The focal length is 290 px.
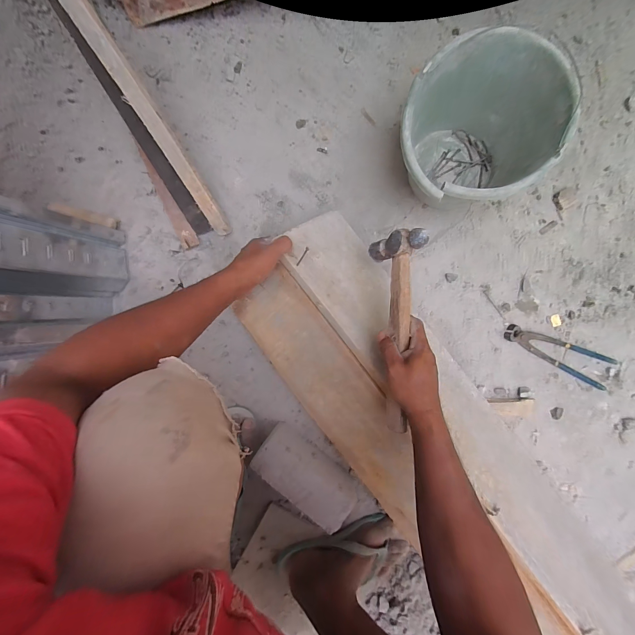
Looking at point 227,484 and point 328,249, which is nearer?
point 227,484

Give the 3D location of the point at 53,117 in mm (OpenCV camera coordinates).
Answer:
(-569, -430, 629)

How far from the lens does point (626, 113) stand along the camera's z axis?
1.882 ft

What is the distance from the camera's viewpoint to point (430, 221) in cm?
59.6

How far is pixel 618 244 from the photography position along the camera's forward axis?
0.579 meters

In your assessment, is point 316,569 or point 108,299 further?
point 108,299

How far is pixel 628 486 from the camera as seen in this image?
0.587m

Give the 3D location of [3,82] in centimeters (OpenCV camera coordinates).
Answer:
(-64.4, -48.0, 59.8)

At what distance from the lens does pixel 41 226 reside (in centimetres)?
48.0

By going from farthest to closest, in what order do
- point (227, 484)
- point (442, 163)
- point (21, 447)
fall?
point (442, 163)
point (227, 484)
point (21, 447)

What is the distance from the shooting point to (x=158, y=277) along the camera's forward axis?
630 mm

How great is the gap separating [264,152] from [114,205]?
1.117 ft

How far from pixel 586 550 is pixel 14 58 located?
1494 mm

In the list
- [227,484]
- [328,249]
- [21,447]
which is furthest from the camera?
[328,249]

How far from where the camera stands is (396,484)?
54.1 centimetres

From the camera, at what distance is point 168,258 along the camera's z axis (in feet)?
2.049

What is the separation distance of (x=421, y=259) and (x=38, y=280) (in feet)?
2.283

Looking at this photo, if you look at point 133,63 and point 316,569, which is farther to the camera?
point 133,63

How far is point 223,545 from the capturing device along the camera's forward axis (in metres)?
0.299

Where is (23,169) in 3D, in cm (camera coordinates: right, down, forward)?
(-64.3, -32.4, 63.9)

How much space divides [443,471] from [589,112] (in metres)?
0.749

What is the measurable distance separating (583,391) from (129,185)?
1025 millimetres

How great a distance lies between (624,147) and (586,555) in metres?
0.784
